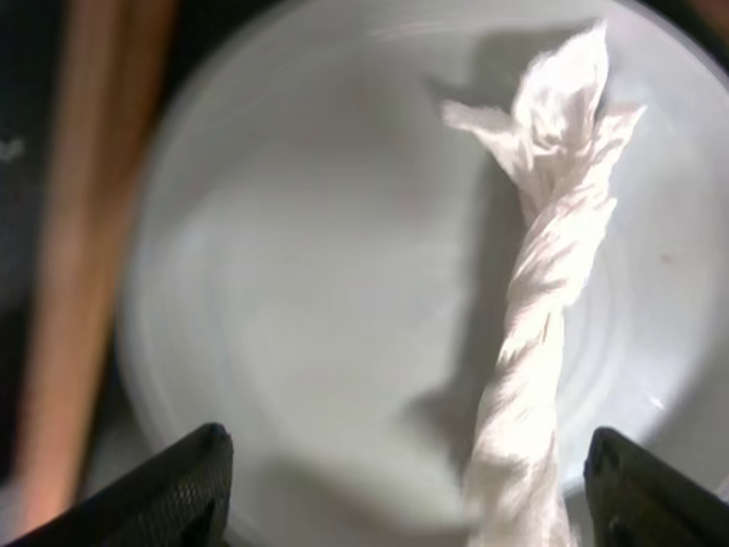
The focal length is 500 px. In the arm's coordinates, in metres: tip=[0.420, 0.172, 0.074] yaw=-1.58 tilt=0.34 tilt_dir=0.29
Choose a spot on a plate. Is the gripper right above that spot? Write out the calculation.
Plate: pixel (329, 233)
Spot straight below the gripper: (429, 347)
Offset right in the picture: about -0.033 m
Offset up in the picture: about 0.038 m
Picture right, in the arm's axes = (cos(yaw), sin(yaw)) = (cos(-1.58), sin(-1.58)) = (-0.009, -1.000)
Picture up, in the arm's axes = (-sin(yaw), cos(yaw)) = (1.000, -0.009)
Move = offset right * picture right + offset up * picture up = -0.033 * (-0.009, -1.000) + 0.038 * (1.000, -0.009) = (0.038, 0.033) m
Goal = tip + move = (0.420, 0.172) + (0.038, 0.033) = (0.458, 0.205) m
Length of the move = sqrt(0.038^2 + 0.033^2) = 0.050 m
Lined up (within 0.02 m)? 0.050 >= 0.02, so no
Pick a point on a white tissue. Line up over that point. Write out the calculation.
White tissue: pixel (555, 144)
Spot straight below the gripper: (429, 347)
Offset right in the picture: about 0.037 m
Offset up in the picture: about 0.066 m
Picture right, in the arm's axes = (cos(yaw), sin(yaw)) = (cos(-1.58), sin(-1.58)) = (-0.009, -1.000)
Picture up, in the arm's axes = (-sin(yaw), cos(yaw)) = (1.000, -0.009)
Move = offset right * picture right + offset up * picture up = 0.037 * (-0.009, -1.000) + 0.066 * (1.000, -0.009) = (0.066, -0.038) m
Goal = tip + move = (0.420, 0.172) + (0.066, -0.038) = (0.486, 0.134) m
Length of the move = sqrt(0.066^2 + (-0.038)^2) = 0.076 m
Already lined up (within 0.02 m)? 0.076 >= 0.02, so no
